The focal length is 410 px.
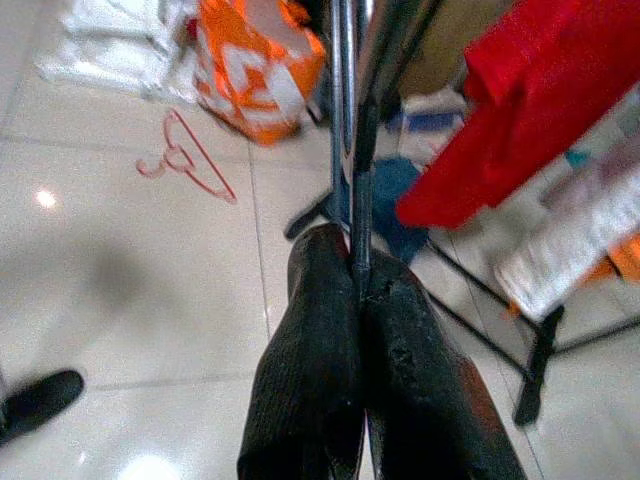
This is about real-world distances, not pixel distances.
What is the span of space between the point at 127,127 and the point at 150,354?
57.3 cm

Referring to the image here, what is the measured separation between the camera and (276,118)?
102.5 cm

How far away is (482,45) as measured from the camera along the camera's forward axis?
0.52m

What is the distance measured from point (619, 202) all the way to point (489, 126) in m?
0.23

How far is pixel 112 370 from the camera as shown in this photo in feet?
2.29

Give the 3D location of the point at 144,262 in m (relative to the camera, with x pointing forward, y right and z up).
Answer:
(0.819, -0.354, -0.054)

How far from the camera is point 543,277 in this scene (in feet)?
1.86

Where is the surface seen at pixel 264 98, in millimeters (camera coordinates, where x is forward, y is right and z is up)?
(970, -130, 331)

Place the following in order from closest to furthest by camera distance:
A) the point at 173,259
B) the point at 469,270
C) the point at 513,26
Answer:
the point at 513,26
the point at 173,259
the point at 469,270

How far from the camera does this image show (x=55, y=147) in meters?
0.90

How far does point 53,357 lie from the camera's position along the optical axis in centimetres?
68.6

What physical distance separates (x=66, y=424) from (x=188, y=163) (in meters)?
0.59

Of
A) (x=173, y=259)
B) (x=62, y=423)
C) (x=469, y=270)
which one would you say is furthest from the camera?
(x=469, y=270)

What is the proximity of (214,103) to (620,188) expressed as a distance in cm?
91.1

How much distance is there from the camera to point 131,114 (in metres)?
1.02

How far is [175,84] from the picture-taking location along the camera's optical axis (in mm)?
1083

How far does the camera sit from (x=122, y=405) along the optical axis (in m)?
0.68

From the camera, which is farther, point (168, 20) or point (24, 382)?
point (168, 20)

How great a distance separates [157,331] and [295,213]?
0.41m

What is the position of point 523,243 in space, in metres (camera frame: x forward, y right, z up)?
(0.608, 0.310, -0.011)

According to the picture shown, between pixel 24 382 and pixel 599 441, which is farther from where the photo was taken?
pixel 599 441

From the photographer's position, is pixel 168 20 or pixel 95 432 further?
pixel 168 20

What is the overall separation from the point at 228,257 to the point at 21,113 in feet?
1.94
